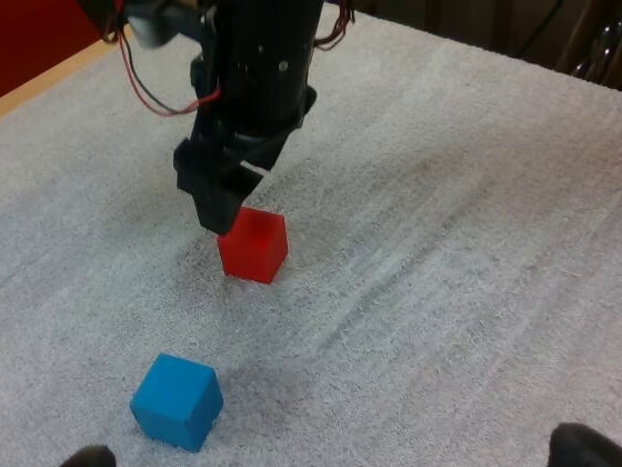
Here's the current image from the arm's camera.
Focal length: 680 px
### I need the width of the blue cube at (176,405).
approx. 5.4 centimetres

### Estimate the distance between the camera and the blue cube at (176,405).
approx. 40.8 centimetres

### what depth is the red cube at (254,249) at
approx. 49.4 centimetres

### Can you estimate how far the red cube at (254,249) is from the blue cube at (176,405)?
approx. 13.6 centimetres

